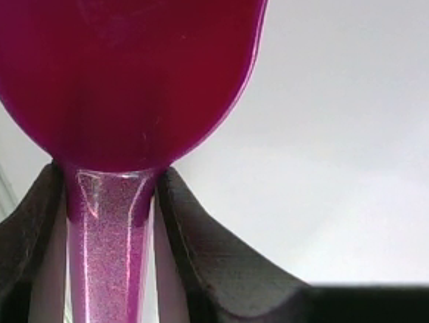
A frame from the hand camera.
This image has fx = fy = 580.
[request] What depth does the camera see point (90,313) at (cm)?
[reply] The camera is 15.1 centimetres from point (90,313).
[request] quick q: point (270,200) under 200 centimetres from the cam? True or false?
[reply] True
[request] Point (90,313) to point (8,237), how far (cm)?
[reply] Around 6.6 centimetres.
